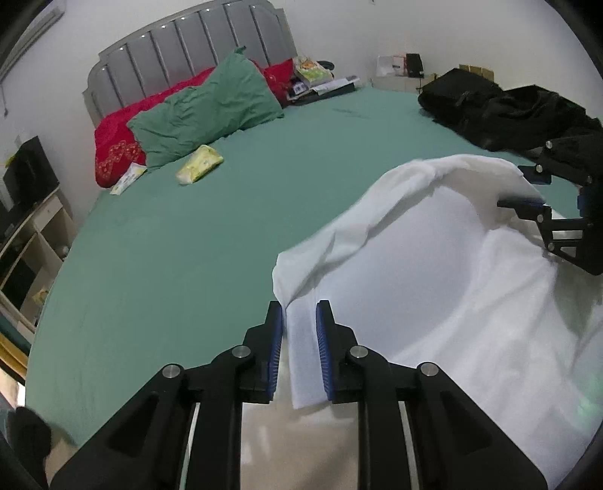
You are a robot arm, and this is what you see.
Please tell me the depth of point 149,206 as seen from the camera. 0.470 metres
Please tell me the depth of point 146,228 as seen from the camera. 0.381 metres
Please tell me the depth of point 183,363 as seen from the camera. 0.168 metres
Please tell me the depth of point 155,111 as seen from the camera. 0.742 metres
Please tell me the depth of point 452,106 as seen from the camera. 0.366 metres
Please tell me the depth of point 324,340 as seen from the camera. 0.088 metres
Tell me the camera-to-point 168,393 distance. 0.053 metres
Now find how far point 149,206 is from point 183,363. 0.443 metres
